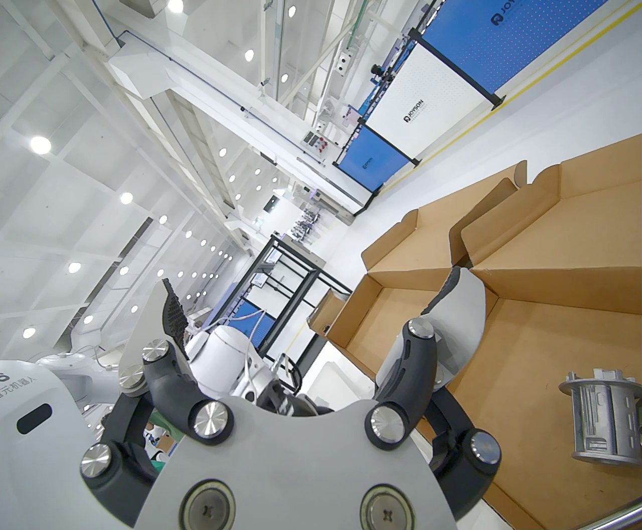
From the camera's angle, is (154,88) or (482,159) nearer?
(482,159)

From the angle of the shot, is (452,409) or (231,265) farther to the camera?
(231,265)

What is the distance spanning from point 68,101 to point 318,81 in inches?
165.48

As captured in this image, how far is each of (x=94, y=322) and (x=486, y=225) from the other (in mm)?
5620

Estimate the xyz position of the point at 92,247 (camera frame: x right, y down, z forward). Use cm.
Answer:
(-304.5, -14.6, 334.2)

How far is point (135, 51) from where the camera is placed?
6.986 ft

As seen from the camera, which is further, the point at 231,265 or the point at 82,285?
the point at 231,265

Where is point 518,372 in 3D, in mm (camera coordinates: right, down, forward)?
(243, 131, 256)

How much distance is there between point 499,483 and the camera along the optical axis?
208mm

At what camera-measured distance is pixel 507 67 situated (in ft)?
7.067

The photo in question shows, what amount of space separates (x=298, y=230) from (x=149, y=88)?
10.183ft

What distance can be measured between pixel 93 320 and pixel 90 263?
51.75 inches

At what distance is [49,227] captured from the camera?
8.636ft

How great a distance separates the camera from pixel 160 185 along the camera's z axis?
3921 mm

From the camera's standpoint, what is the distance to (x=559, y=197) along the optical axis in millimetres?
335

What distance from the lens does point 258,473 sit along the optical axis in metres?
0.049

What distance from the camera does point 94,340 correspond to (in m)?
4.204

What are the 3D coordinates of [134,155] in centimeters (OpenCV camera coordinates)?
(-235.0, -139.6, 321.1)

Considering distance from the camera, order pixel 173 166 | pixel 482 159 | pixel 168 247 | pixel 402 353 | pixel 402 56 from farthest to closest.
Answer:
pixel 168 247 > pixel 173 166 > pixel 402 56 > pixel 482 159 > pixel 402 353

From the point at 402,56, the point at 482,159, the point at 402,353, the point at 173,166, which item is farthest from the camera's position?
the point at 173,166

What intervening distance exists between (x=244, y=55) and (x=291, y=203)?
98.83 inches

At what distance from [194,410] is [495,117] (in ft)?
10.739

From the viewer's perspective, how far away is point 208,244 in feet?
17.661
